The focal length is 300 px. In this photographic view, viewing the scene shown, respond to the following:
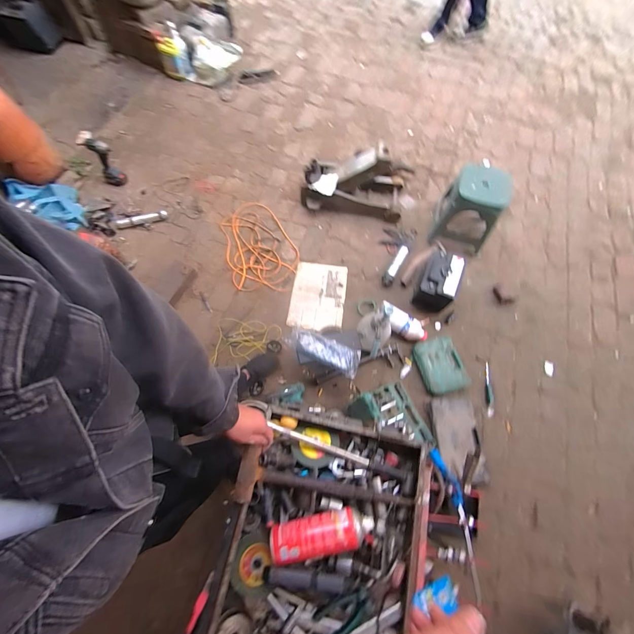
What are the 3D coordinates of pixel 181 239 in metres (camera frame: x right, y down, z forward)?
(-0.740, -0.421, 1.636)

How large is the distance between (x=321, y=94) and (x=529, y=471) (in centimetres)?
248.5

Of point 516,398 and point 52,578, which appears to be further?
point 516,398

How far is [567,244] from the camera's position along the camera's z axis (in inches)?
64.43

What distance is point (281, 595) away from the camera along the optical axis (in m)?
0.553

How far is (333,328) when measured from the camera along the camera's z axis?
1.331 meters

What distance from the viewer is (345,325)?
144.3 cm

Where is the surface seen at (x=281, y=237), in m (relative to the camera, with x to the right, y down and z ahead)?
(-0.199, -0.430, 1.655)

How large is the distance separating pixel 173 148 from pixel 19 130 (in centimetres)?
71.3

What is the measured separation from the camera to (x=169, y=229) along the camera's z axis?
1642mm

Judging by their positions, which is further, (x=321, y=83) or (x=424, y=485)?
(x=321, y=83)

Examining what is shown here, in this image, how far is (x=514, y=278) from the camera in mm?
1567

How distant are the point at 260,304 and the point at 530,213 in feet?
5.224

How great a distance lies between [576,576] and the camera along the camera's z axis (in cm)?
103.2

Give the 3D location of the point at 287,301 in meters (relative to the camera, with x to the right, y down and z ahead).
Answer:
(-0.153, -0.079, 1.542)

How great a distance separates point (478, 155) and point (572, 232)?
2.376 ft

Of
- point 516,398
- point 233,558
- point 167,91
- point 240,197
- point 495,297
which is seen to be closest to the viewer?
point 233,558

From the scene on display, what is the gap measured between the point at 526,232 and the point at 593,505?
1299 mm

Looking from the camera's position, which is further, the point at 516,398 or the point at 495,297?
the point at 495,297

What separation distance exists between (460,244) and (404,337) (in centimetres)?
60.1

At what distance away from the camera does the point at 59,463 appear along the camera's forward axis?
199mm

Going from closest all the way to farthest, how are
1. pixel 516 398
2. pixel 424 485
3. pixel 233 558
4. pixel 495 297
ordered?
pixel 233 558, pixel 424 485, pixel 516 398, pixel 495 297

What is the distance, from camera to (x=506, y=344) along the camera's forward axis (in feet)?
4.695
